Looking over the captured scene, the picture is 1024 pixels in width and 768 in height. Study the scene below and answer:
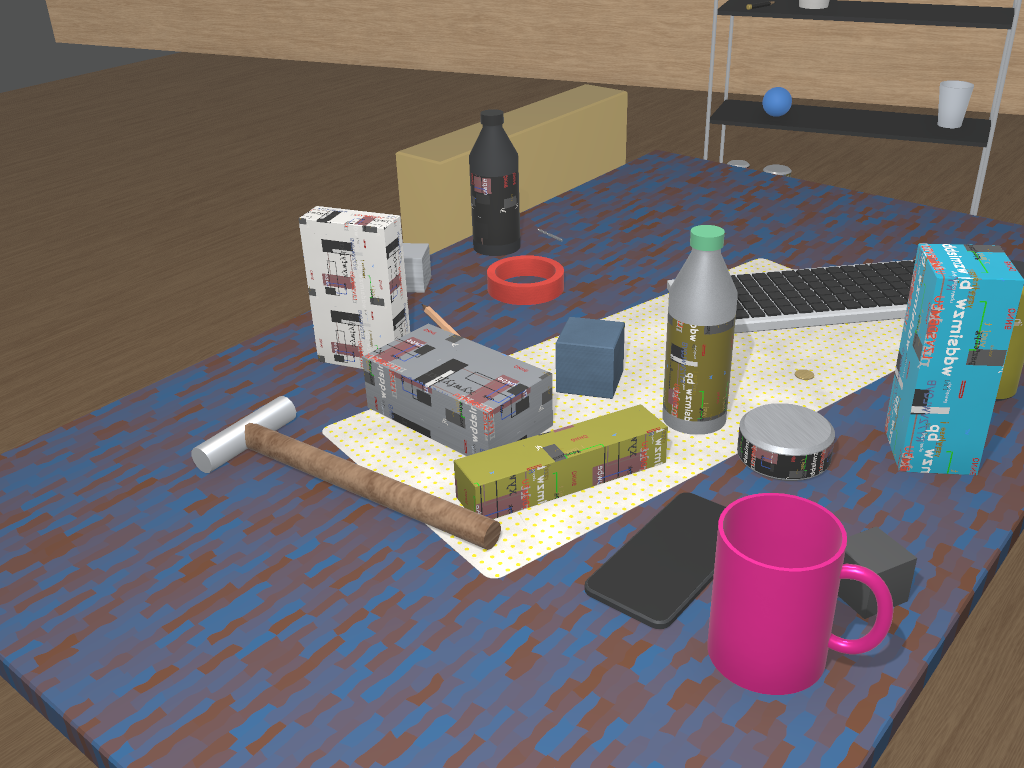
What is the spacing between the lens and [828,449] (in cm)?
92.0

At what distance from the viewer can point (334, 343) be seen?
3.683ft

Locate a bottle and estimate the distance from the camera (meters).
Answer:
(700, 337), 0.942 meters

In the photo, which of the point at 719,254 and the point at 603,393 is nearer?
the point at 719,254

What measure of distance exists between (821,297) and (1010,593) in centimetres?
82.5

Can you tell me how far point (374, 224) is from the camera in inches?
40.81

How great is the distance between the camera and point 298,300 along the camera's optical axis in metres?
2.781

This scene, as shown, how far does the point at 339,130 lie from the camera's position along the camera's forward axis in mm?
4154

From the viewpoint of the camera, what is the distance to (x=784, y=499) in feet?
2.381

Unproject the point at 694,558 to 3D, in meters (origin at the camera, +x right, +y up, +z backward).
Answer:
(0.146, -0.140, -0.826)

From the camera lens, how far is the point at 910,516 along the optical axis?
2.880ft

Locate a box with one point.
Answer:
(951, 356)

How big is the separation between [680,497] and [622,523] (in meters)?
0.058

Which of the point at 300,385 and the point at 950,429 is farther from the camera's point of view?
the point at 300,385

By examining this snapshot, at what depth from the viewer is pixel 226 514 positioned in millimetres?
907

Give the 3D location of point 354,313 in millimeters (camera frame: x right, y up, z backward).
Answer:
(-167, 75, -1093)

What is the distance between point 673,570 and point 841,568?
0.532ft

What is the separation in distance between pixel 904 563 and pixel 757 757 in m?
0.196

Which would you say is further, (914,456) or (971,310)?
(914,456)
